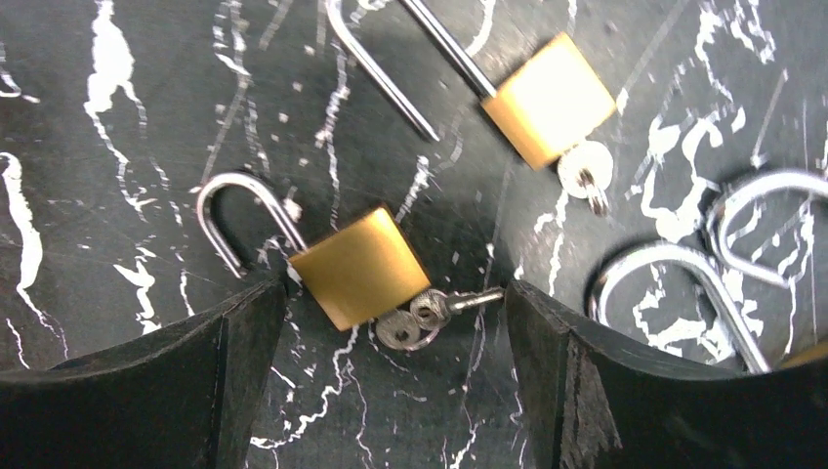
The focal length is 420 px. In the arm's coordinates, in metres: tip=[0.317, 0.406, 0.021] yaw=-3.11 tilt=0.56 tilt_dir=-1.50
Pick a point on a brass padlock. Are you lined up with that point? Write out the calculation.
Brass padlock: at (359, 266)
Spot straight below the gripper: (392, 288)
Gap right in the picture ≈ -0.010 m
Gap up in the picture ≈ 0.012 m
Picture right, in the arm's axes = (cos(yaw), sin(yaw)) = (cos(-3.11), sin(-3.11)) = (-1.000, -0.032)
Picture up, in the arm's axes = (-sin(yaw), cos(yaw)) = (0.032, -1.000)
Move = gap right × picture right + gap up × picture up = -0.010 × (-1.000, -0.032) + 0.012 × (0.032, -1.000) = (0.010, -0.012) m
Goal = tip + move = (0.317, 0.406) + (0.010, -0.012) = (0.327, 0.394) m
Length of the move = √(0.010² + (-0.012)²) = 0.016 m
Lined up (within 0.02 m)? 0.016 < 0.02, so yes
